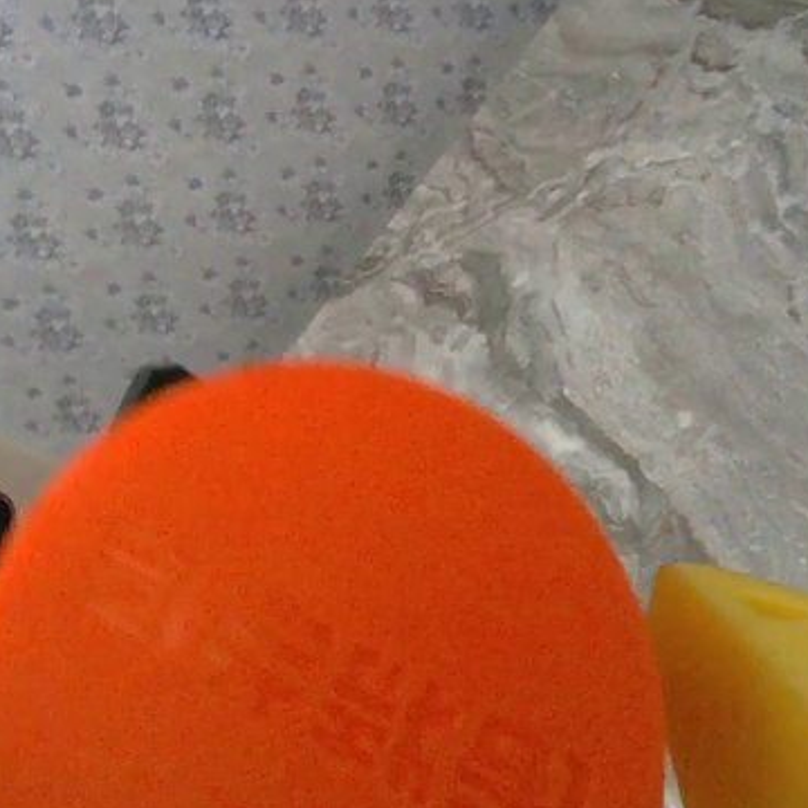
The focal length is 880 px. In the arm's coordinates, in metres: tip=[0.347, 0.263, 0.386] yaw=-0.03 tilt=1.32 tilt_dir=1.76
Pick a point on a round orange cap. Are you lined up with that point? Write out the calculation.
Round orange cap: pixel (313, 604)
Spot straight below the gripper: right of the picture
Offset right in the picture ≈ 0.017 m (as if seen from straight overhead; perspective puts the point's pixel left of the landing spot)
Offset up in the picture ≈ -0.013 m
Picture right, in the arm's axes = (cos(yaw), sin(yaw)) = (cos(-0.03), sin(-0.03)) = (1.000, -0.030)
Picture up, in the arm's axes = (-sin(yaw), cos(yaw)) = (0.030, 1.000)
Move = offset right × picture right + offset up × picture up = 0.017 × (1.000, -0.030) + (-0.013) × (0.030, 1.000) = (0.017, -0.014) m
Goal = tip + move = (0.347, 0.263) + (0.017, -0.014) = (0.364, 0.249) m
Distance to move = √(0.017² + (-0.014)²) = 0.022 m
Lined up (within 0.02 m)? 0.022 ≥ 0.02, so no
